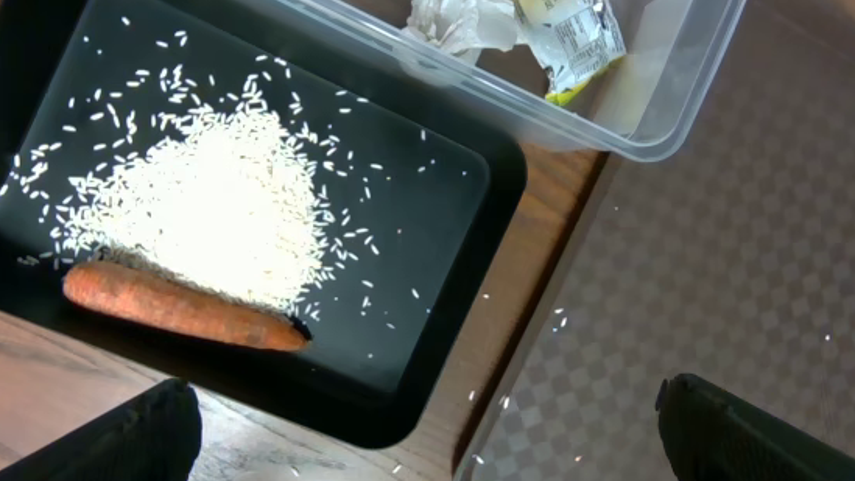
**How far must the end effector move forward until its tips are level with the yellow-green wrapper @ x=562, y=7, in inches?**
Something like 9.3 inches.

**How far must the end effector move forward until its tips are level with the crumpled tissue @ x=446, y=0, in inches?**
Something like 8.5 inches.

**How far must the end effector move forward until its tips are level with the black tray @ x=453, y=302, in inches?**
Something like 7.1 inches.

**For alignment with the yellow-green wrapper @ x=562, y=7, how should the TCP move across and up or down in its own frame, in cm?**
Go 7.7 centimeters right and 5.8 centimeters up.

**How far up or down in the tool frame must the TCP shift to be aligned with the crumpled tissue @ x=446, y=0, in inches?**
It's 2.4 inches up in the gripper's frame.

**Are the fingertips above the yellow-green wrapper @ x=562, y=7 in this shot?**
No.

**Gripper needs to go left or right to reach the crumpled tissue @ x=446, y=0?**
The answer is right.

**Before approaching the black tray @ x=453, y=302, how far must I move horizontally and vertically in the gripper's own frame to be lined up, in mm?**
It's 17 millimeters right and 102 millimeters down in the gripper's frame.

